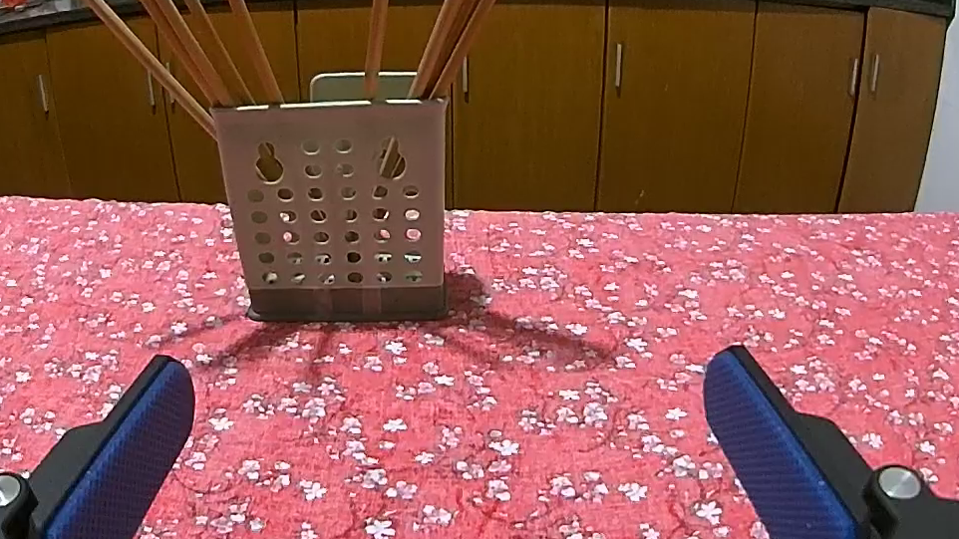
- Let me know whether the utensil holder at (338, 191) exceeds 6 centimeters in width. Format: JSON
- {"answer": true}
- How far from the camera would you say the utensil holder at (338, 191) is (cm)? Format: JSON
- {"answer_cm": 35}
